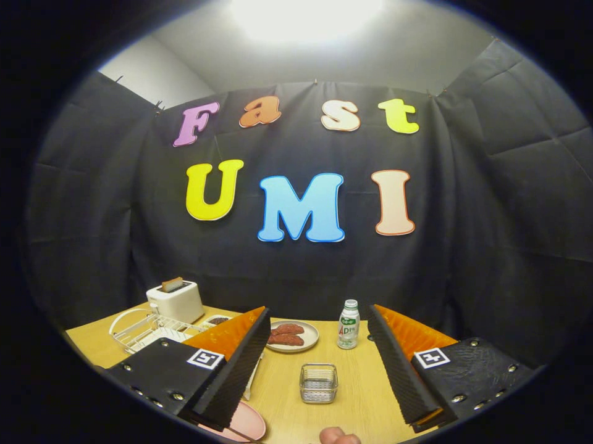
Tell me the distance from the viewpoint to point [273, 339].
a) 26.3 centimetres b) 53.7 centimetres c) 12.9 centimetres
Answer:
b
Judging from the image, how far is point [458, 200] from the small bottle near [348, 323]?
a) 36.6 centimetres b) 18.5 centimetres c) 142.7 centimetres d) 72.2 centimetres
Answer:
d
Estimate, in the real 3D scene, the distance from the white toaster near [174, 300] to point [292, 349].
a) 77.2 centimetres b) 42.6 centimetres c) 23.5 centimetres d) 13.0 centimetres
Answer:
b
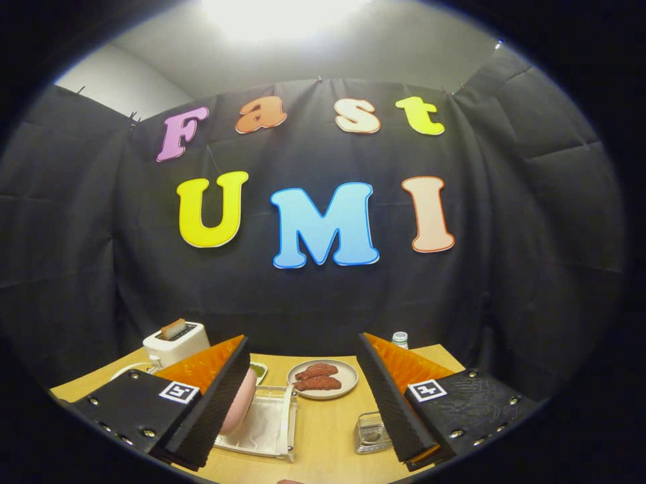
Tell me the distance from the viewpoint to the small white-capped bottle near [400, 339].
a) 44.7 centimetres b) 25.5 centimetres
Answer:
a
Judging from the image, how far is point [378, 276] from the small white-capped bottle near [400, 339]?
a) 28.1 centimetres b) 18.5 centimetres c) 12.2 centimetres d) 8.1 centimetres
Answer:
a
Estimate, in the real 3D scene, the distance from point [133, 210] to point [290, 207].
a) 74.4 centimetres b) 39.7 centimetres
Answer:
a
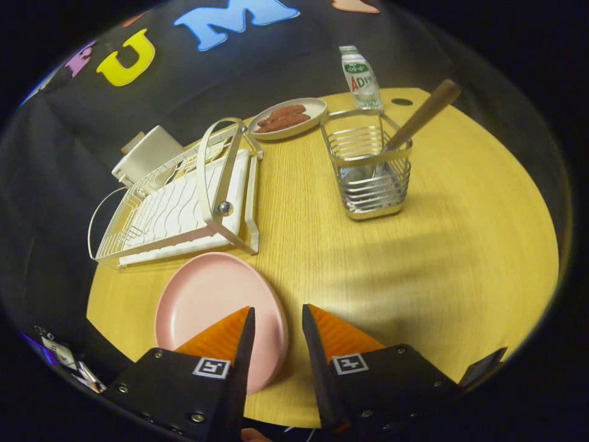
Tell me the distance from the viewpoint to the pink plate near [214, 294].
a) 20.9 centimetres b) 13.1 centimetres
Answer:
a
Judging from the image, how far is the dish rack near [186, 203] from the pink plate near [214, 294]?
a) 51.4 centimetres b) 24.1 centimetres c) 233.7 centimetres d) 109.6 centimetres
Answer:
b
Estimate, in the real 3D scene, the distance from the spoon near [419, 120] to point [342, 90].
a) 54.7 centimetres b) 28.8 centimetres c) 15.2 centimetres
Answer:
a
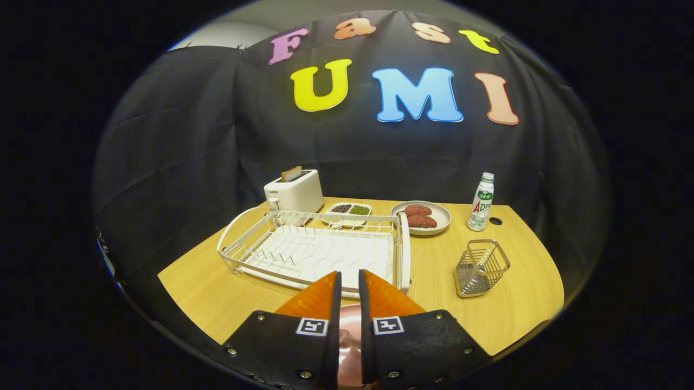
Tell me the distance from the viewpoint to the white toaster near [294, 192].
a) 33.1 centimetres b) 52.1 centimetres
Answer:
b
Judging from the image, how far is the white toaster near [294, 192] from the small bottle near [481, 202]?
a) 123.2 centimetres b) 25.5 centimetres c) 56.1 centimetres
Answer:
c
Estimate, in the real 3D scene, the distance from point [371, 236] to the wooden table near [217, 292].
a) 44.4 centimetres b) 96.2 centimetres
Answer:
a
